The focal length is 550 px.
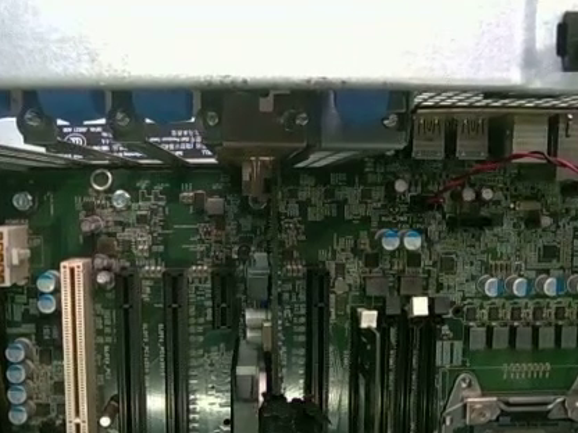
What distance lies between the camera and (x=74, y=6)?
0.082 meters

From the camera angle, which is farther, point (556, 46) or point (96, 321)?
point (96, 321)

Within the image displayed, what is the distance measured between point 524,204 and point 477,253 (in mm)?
29

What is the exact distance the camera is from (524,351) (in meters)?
0.247

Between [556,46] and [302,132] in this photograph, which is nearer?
[556,46]

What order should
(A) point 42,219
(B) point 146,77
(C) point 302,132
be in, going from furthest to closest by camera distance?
(A) point 42,219
(C) point 302,132
(B) point 146,77

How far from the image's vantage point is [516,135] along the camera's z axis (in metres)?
0.214

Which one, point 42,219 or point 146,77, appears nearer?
point 146,77

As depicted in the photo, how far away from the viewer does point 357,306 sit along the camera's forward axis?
0.239 m

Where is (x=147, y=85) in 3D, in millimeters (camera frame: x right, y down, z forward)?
(-22, -20, 86)

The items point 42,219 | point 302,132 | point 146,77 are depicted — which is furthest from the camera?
point 42,219

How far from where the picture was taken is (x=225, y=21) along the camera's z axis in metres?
0.084

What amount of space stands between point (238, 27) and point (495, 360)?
8.34 inches

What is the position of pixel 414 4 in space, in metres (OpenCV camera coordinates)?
(0.019, -0.032, 0.086)

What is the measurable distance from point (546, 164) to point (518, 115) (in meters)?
0.034

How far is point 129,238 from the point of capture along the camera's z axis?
23.2cm

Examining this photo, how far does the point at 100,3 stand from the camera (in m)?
0.082

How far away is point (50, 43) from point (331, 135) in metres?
0.065

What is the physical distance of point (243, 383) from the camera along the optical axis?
0.560 feet

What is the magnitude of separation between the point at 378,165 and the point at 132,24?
167mm

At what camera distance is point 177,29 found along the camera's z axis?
0.083 meters

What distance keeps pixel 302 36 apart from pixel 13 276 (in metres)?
0.177

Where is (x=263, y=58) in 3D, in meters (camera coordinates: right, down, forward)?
(-0.004, -0.024, 0.085)
